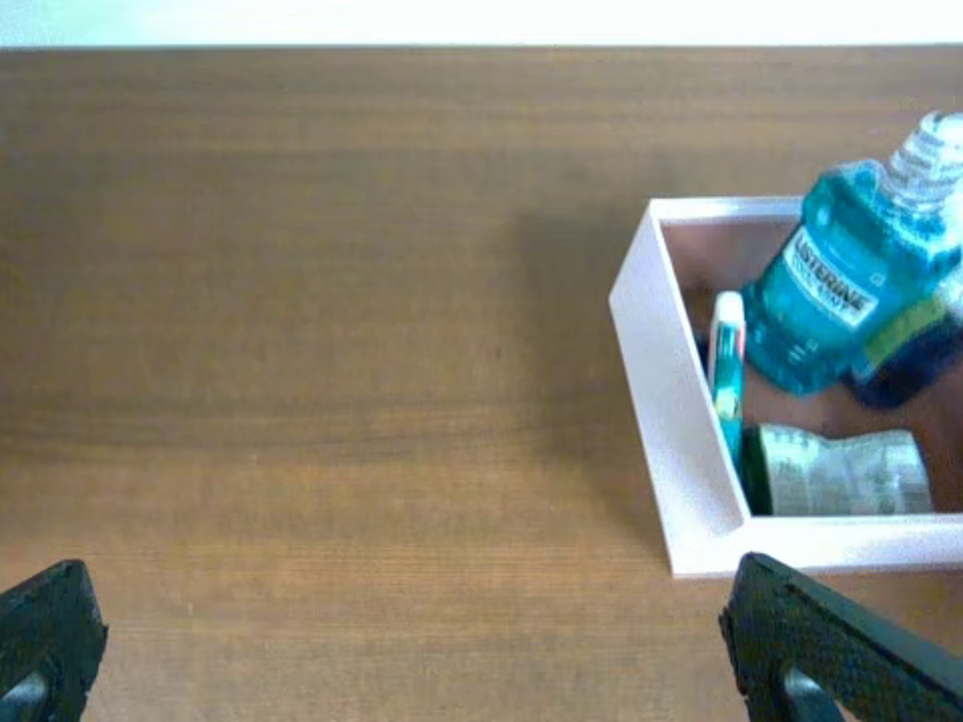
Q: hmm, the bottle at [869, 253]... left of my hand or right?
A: Right.
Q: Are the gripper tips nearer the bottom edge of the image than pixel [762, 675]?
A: No.
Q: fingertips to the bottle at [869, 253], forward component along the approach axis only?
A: 24.0 centimeters.
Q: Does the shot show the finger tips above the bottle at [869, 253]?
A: No.
